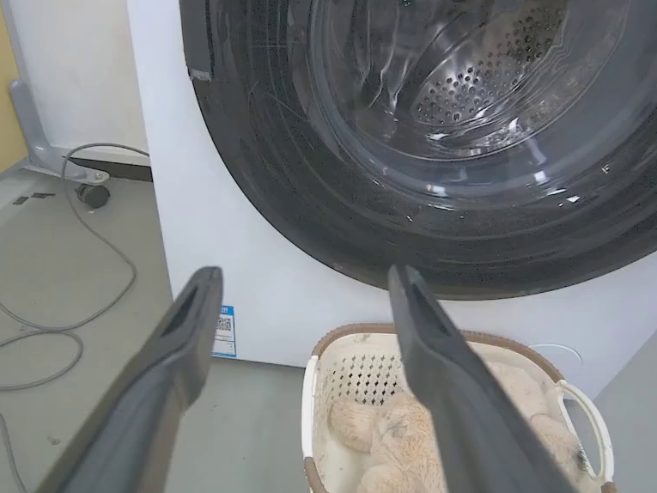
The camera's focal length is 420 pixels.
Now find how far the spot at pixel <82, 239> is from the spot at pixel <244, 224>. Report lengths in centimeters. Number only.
59.2
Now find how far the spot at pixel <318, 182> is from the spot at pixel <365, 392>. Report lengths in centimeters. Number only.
31.2
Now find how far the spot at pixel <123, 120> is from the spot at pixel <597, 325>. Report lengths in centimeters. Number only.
101.1
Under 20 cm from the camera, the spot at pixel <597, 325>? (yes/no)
No.
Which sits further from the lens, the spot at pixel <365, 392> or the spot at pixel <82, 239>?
spot at pixel <82, 239>
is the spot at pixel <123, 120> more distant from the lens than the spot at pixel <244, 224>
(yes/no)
Yes.
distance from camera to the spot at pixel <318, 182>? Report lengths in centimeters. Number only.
41.0
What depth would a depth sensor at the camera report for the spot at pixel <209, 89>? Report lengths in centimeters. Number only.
34.8
